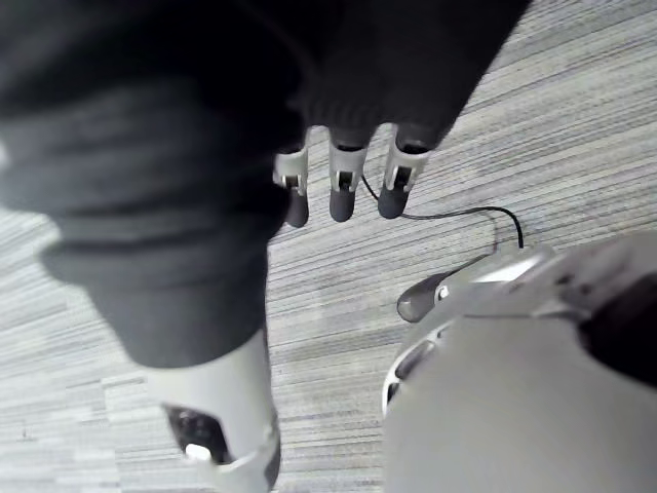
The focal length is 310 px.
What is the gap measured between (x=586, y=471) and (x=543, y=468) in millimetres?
11

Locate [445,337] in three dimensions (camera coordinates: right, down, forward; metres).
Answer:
(0.069, 0.044, 0.170)

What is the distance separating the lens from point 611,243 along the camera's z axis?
0.16m

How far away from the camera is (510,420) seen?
106 mm

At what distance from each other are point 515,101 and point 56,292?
1.28 m

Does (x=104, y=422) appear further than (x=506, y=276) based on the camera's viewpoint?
Yes

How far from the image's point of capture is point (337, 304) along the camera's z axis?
63.1 cm

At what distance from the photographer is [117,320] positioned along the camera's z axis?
61 millimetres

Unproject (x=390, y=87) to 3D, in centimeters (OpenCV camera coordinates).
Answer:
(1.9, -4.5, 8.2)

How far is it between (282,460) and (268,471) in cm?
65.9

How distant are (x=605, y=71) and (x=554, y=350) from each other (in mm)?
659

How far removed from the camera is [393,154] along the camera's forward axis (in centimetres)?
14.0

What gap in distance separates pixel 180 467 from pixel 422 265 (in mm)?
736

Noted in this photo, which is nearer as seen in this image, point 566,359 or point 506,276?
point 566,359

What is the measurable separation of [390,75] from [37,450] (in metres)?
1.43

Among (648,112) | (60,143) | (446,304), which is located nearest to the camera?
(60,143)

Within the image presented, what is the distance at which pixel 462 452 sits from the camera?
11.1 cm

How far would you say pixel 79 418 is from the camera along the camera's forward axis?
0.88 metres

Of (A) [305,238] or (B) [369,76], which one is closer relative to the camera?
(B) [369,76]

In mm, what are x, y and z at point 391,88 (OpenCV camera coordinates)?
(19, -45, 83)

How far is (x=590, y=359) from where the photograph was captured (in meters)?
0.11

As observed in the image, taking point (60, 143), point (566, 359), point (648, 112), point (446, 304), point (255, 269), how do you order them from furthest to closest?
point (648, 112)
point (446, 304)
point (566, 359)
point (255, 269)
point (60, 143)

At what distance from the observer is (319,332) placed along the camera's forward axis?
63.8 centimetres
